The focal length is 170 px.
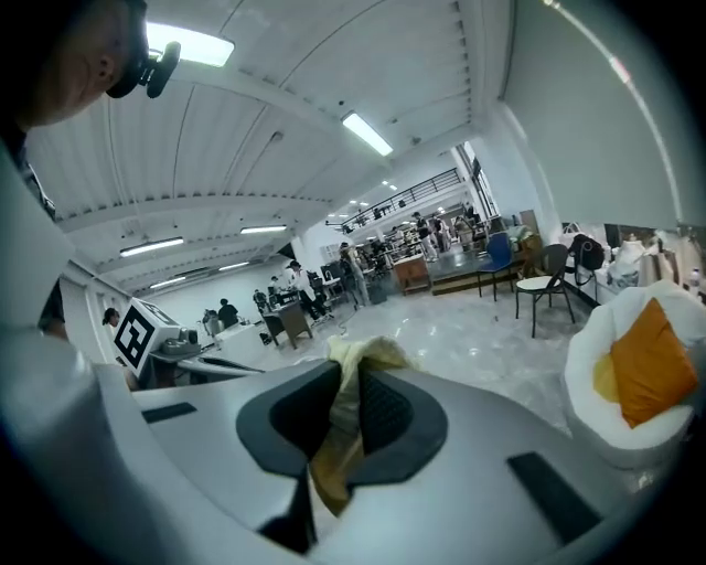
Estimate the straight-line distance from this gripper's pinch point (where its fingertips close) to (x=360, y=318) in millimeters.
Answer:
3195

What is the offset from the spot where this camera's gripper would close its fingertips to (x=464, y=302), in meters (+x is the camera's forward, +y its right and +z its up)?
(2.004, 1.645, -0.296)

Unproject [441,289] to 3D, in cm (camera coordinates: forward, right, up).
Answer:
(277.3, 163.5, -20.0)

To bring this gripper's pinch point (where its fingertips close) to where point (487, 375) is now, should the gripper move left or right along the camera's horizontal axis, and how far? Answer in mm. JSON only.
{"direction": "right", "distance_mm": 1004}

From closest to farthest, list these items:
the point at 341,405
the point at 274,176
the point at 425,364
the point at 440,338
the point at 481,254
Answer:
the point at 341,405 < the point at 425,364 < the point at 440,338 < the point at 274,176 < the point at 481,254

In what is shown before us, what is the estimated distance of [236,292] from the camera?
14.589ft

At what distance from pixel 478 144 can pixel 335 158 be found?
115.14 inches

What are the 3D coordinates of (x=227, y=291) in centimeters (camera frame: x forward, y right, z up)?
(433.3, -363.9, -39.9)

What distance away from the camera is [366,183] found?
11.560 ft

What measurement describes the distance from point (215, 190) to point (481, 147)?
487.5cm

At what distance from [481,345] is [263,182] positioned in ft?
12.068

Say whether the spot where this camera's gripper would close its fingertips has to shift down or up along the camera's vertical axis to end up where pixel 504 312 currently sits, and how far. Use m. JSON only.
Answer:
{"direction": "down", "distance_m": 0.331}

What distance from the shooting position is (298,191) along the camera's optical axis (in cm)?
318.2

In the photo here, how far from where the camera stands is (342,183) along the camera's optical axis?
136.83 inches

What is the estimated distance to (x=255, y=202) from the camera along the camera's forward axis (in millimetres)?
2694

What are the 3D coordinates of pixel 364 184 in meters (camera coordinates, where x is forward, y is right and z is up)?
(3.564, 0.330, 2.161)

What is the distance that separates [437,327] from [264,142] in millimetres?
3168

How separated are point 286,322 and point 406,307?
6.940 feet

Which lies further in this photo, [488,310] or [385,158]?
[385,158]

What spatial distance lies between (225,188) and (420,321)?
3571 mm

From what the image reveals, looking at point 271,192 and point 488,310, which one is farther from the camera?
point 271,192

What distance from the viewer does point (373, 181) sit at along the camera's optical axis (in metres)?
3.431

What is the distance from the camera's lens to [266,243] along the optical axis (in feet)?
15.223

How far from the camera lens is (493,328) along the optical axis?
134.8 centimetres

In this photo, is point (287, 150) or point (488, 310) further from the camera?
point (287, 150)

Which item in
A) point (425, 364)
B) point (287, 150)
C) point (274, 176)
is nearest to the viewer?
point (425, 364)

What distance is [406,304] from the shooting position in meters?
3.010
